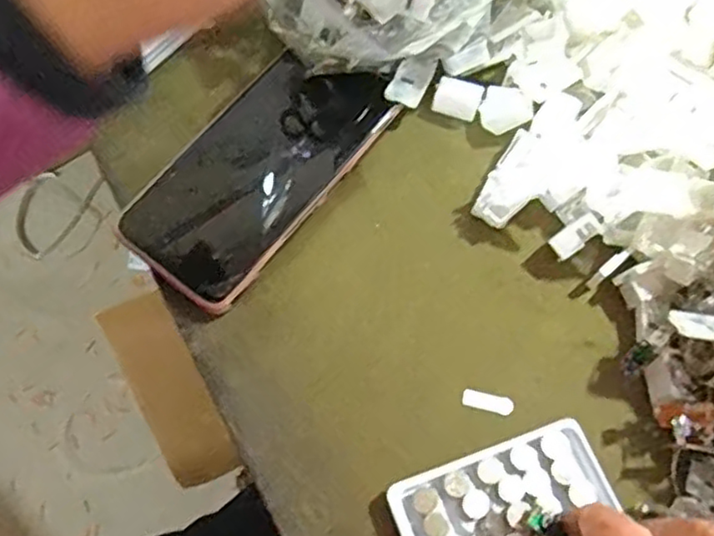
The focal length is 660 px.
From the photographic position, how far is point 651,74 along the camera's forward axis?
348 millimetres

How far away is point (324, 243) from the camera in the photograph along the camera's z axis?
351mm

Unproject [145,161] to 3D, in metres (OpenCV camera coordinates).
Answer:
(-0.121, -0.061, 0.369)

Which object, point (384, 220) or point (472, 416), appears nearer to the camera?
point (472, 416)

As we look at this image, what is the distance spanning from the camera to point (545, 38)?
357mm

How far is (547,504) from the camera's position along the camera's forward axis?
0.291 metres

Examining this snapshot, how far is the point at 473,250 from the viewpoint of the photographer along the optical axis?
35.3 cm

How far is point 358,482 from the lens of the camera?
1.003ft

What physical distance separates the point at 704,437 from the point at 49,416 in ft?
3.206

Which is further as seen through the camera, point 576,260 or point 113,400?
point 113,400

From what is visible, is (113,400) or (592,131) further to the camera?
(113,400)

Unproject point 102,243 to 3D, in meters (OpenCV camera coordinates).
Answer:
(-0.448, -0.043, 1.130)

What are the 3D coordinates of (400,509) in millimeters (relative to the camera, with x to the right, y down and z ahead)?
(19, 107, 292)

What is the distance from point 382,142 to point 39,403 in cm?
88.3

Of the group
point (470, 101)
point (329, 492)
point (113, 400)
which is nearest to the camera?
point (329, 492)

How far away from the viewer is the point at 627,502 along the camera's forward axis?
0.311 meters

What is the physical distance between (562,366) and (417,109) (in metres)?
0.163

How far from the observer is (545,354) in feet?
1.094

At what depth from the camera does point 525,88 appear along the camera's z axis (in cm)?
36.5

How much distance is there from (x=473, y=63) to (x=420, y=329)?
155mm

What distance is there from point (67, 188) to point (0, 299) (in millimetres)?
226

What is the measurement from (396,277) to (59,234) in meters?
0.954

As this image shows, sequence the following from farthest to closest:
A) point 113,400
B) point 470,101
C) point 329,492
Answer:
point 113,400, point 470,101, point 329,492
